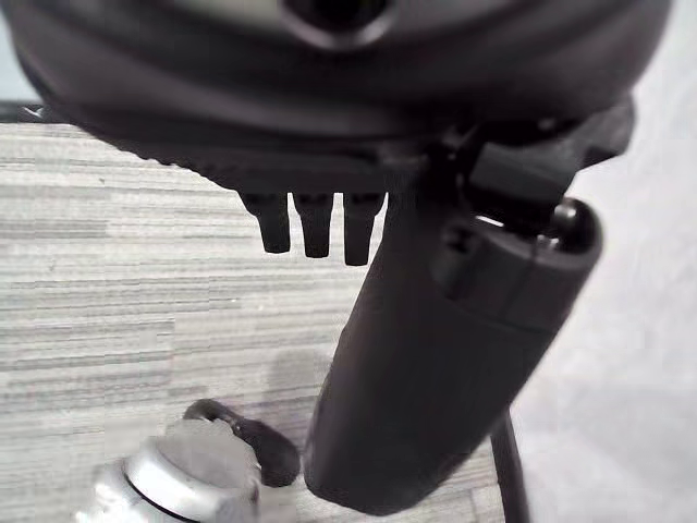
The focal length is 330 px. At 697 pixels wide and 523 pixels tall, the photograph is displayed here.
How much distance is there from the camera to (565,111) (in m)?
0.076

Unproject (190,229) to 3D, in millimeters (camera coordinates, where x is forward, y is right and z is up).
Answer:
(710, -346, 92)

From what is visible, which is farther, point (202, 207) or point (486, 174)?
point (202, 207)

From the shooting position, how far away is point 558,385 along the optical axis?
1.717 ft

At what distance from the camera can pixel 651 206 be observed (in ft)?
1.276

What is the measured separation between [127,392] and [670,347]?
0.793 meters

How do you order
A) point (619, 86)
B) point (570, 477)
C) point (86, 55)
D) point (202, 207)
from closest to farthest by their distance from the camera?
point (86, 55) < point (619, 86) < point (570, 477) < point (202, 207)

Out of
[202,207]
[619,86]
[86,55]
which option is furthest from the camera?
[202,207]

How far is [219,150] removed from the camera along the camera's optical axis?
6.3cm

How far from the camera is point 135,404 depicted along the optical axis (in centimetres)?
57.3

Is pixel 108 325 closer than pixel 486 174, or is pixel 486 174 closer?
pixel 486 174

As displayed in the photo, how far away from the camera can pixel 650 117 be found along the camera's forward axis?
0.386m

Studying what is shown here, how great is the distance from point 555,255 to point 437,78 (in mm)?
51

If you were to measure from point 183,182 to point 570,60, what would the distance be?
816 millimetres

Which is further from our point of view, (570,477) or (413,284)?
(570,477)

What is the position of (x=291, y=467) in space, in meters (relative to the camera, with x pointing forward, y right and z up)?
(0.574, -0.103, -0.343)

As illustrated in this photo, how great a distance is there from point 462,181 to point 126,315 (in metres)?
0.719

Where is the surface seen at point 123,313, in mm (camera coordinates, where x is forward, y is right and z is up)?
(622, -430, -78)

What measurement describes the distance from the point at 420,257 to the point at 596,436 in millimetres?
551

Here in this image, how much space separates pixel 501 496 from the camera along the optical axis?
0.628 metres

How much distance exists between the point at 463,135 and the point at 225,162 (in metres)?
0.054

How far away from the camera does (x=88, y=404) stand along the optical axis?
1.824ft

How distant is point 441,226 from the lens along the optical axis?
2.83 inches
